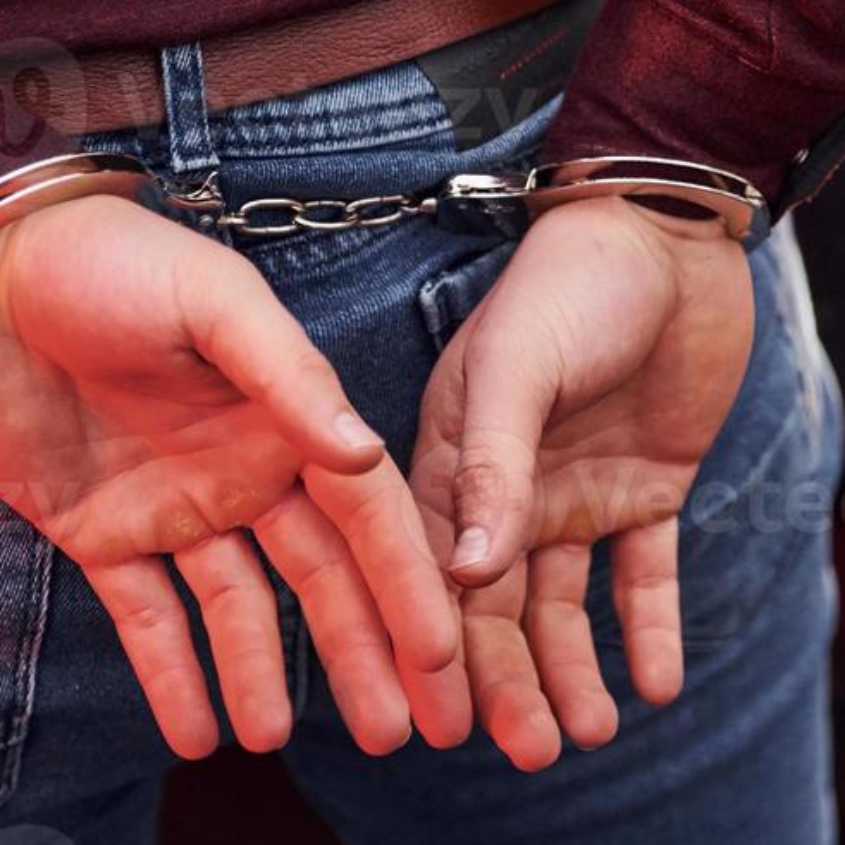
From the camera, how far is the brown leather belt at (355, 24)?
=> Roughly 41.5 in
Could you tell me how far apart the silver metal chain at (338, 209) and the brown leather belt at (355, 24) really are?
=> Roughly 2.3 in
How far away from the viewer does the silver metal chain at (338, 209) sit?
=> Roughly 41.3 in
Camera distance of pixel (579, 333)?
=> Roughly 41.1 in
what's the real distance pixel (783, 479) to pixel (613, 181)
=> Roughly 6.4 in
